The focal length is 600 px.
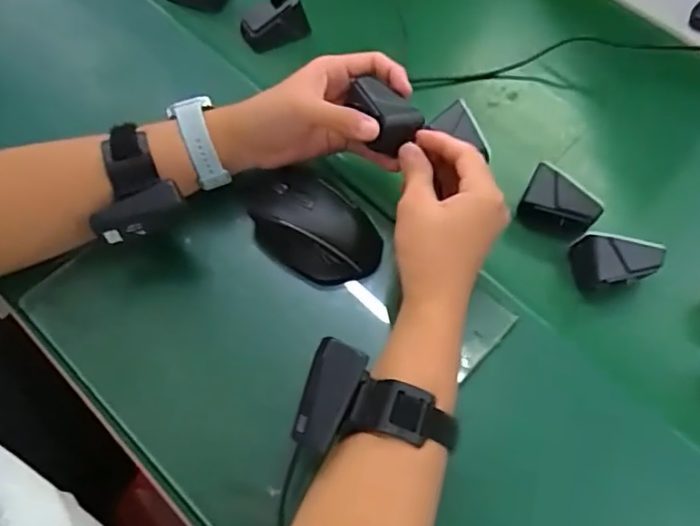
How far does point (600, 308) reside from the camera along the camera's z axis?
1.642ft

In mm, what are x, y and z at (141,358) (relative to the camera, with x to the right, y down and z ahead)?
(-185, 85, 530)

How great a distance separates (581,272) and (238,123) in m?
0.314

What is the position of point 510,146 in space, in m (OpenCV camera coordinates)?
(0.160, -0.116, 0.592)

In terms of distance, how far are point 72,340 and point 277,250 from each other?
0.195 m

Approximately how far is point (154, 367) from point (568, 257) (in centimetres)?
37.8

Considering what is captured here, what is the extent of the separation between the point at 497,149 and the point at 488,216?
205mm

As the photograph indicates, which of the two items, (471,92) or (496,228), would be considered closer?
(496,228)

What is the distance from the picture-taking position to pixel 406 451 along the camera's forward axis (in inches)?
14.70

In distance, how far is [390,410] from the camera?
37.5 cm

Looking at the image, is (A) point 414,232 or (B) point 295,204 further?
(B) point 295,204

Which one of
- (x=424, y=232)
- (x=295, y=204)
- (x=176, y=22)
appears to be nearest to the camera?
(x=424, y=232)

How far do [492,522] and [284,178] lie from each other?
0.428m

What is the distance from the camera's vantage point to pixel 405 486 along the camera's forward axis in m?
0.369

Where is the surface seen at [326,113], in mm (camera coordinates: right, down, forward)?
(-18, -113, 452)

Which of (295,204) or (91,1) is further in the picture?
(91,1)

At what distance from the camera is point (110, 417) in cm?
44.6

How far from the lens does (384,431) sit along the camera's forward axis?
37.2cm

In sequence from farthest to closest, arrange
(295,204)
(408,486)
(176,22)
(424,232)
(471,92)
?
(176,22), (471,92), (295,204), (424,232), (408,486)

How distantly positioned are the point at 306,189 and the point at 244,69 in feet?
0.729

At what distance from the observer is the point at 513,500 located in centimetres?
63.4

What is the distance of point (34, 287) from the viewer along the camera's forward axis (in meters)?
0.495

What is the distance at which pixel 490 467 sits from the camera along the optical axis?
0.645 meters
